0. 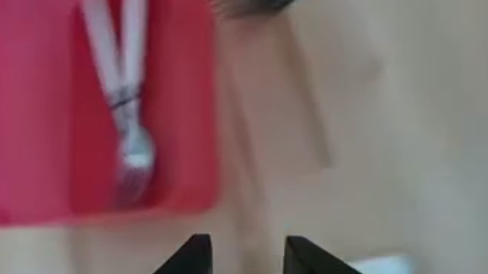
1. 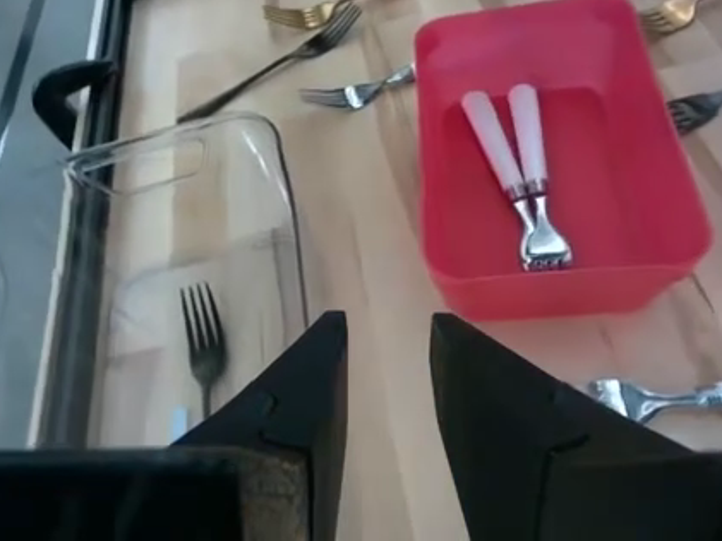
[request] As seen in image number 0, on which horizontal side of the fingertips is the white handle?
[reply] left
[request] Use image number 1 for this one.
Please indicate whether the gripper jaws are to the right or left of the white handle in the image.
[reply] left
